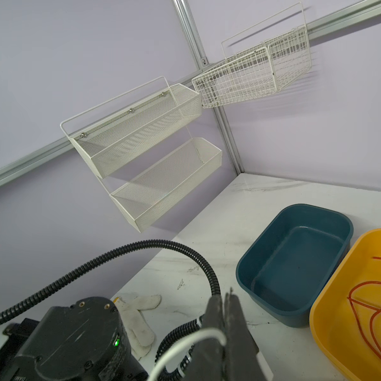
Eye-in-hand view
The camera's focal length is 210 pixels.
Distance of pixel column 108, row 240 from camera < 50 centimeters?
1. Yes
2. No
2
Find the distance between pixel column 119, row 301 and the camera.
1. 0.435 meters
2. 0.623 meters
2
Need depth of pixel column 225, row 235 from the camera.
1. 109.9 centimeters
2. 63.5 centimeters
2
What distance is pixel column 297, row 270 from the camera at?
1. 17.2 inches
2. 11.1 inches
1
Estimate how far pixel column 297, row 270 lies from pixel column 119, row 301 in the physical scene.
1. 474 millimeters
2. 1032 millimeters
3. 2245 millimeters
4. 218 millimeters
1
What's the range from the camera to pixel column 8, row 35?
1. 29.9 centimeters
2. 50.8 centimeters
2
